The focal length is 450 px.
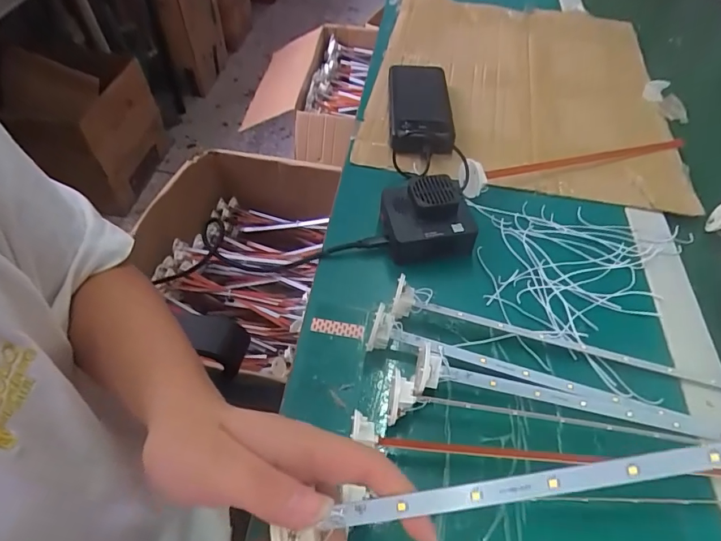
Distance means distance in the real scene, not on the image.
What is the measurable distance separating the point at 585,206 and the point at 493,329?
0.199 metres

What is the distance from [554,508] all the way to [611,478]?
122 mm

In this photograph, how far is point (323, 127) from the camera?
1.261 metres

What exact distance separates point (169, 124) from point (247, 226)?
1.030m

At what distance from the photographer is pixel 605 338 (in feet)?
1.206

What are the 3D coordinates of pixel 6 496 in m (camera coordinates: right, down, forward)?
(-0.181, 0.115, 0.229)

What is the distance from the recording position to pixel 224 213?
1.271m

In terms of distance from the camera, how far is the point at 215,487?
0.187 m

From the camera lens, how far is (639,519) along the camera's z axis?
283mm

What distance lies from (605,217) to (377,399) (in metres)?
0.308

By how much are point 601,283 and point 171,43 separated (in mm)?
2011

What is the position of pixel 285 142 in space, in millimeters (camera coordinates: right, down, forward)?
(-319, -542, 1908)

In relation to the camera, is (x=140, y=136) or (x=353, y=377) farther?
(x=140, y=136)

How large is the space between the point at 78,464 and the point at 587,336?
378 mm

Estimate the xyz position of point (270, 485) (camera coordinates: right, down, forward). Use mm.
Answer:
(-38, 89, 187)

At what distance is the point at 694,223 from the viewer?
47.1 centimetres

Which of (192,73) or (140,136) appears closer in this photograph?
(140,136)

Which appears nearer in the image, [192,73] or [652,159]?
[652,159]

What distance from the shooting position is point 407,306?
1.175 ft

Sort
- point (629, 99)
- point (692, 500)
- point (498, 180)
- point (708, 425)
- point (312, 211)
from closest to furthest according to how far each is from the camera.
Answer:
1. point (692, 500)
2. point (708, 425)
3. point (498, 180)
4. point (629, 99)
5. point (312, 211)

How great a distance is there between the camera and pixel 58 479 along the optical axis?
10.30 inches

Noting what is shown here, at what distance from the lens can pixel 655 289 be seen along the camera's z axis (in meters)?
0.406

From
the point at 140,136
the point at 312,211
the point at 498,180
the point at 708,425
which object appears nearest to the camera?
the point at 708,425
